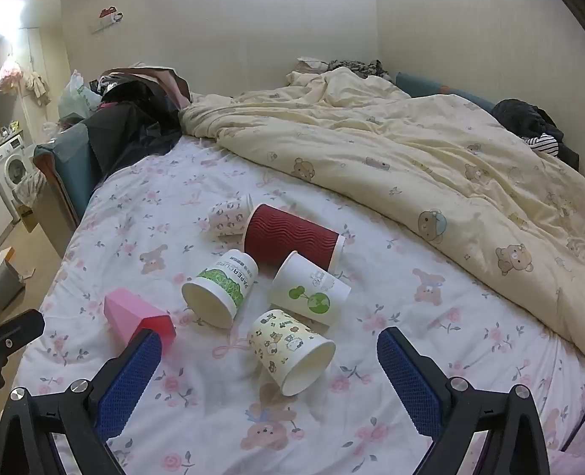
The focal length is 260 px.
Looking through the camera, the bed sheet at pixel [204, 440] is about 19cm away.
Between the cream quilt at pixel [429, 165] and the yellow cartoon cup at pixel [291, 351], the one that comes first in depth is the yellow cartoon cup.
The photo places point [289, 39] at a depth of 129cm.
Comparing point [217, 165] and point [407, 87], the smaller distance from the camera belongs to point [217, 165].
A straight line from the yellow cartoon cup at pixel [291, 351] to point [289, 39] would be 173cm long.
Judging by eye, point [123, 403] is 6cm from the camera.
